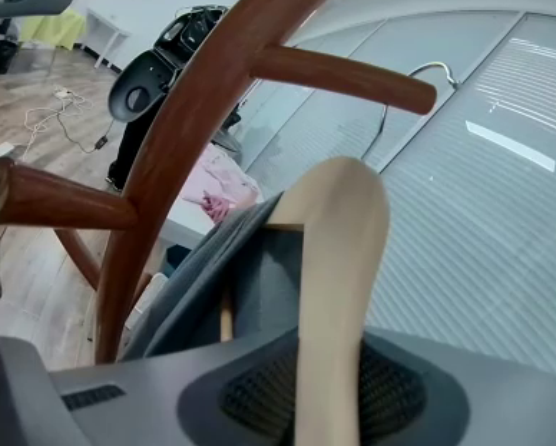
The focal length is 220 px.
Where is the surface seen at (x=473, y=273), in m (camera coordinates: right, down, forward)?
(0.415, 0.113, 0.341)

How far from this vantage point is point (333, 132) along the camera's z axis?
995 millimetres

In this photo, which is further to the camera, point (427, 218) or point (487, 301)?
point (427, 218)

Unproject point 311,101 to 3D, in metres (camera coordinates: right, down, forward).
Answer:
(0.206, -0.843, 1.361)

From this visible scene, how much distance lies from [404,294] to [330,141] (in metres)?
0.789

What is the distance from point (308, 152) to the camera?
43.53 inches

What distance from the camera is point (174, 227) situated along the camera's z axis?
1.667 feet

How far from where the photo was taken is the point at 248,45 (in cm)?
8.4

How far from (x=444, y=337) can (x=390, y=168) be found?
1.725 ft

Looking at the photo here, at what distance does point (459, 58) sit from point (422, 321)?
0.962m

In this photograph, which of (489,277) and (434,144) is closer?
(489,277)

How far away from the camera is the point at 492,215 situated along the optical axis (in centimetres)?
34.1

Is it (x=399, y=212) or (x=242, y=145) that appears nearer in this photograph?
(x=399, y=212)

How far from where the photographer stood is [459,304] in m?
0.345

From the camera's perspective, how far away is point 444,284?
1.267ft

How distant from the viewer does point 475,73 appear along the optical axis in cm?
45.6

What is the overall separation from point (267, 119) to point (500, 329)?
2.134m

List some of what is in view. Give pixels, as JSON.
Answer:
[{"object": "pole", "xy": [211, 99]}, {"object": "pale wooden hanger", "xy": [334, 286]}, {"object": "garment", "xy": [217, 270]}]
